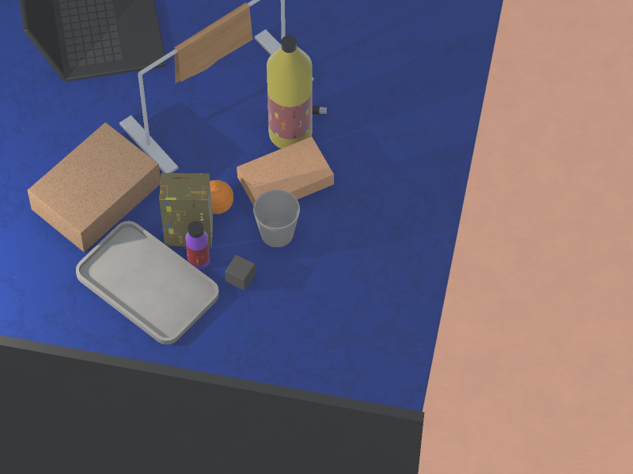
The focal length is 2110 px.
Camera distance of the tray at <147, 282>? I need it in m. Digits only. 4.11
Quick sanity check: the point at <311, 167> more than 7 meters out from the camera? no
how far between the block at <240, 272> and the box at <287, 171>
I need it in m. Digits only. 0.25
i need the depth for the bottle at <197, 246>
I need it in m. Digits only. 4.06
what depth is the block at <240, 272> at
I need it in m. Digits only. 4.08
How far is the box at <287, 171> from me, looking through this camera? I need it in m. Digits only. 4.20
